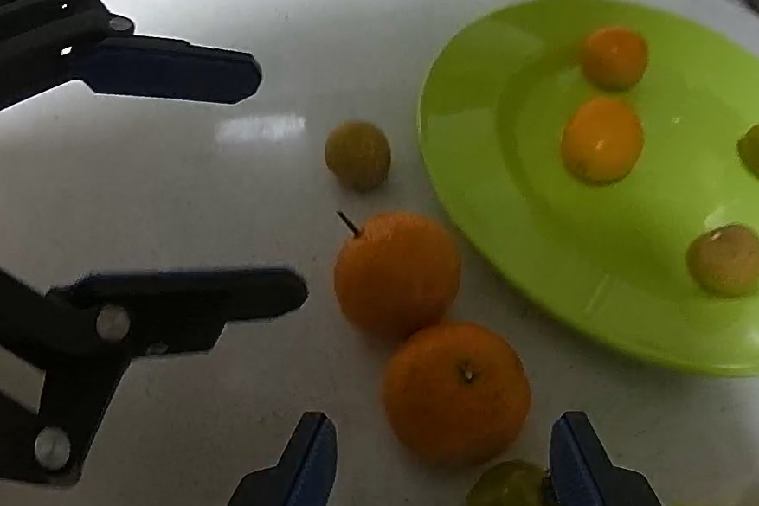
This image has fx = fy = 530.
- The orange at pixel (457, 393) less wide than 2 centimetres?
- no
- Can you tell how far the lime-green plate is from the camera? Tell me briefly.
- I'd estimate 19.1 centimetres.
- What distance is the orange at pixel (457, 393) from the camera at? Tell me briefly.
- Somewhere near 13.6 centimetres.
